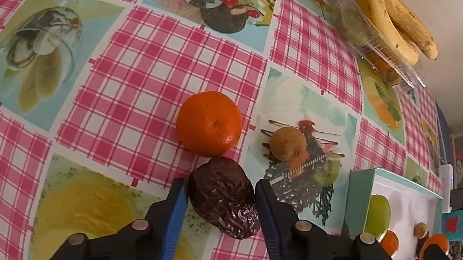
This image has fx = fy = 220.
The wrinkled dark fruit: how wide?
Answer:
About 3.3 cm.
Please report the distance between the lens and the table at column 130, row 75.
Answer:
About 14.0 cm.
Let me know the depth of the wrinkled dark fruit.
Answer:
About 10.8 cm.
